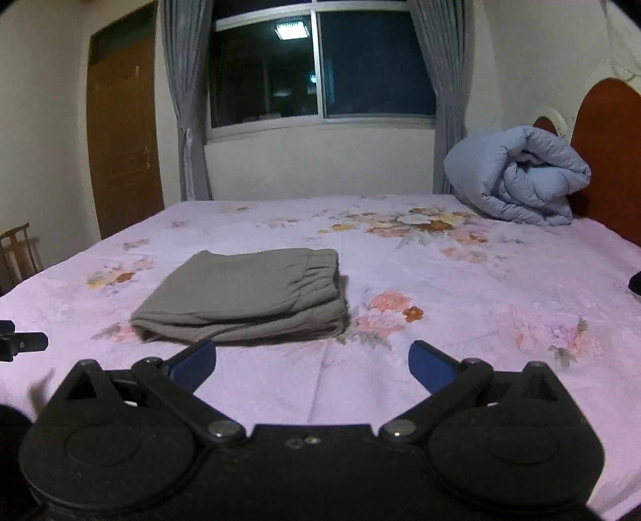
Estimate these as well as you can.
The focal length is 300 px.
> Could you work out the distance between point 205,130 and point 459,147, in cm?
165.0
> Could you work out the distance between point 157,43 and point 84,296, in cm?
217.7
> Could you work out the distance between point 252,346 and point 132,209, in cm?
227.8
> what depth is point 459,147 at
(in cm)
110.7
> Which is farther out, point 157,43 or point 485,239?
point 157,43
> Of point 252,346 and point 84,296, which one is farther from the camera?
point 84,296
